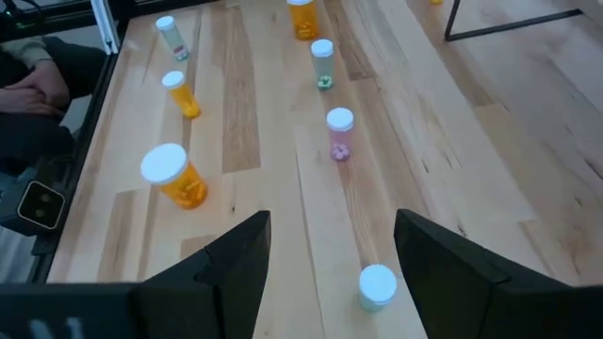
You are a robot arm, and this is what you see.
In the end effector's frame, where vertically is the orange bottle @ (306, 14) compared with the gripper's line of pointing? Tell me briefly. Should be 11 cm up.
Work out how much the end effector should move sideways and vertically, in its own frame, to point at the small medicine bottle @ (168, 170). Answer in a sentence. It's 14 cm to the left and 5 cm down in the gripper's frame.
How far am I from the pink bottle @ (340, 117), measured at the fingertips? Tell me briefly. 21 cm from the fingertips.
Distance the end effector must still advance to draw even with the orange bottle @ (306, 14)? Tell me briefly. Roughly 40 cm ahead of the tips.
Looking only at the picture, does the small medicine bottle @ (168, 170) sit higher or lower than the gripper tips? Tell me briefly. In the picture, the small medicine bottle @ (168, 170) appears higher than the gripper tips.
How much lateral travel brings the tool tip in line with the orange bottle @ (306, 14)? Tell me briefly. 1 cm to the left, roughly.
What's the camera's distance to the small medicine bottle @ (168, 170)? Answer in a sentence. I'd estimate 29 cm.
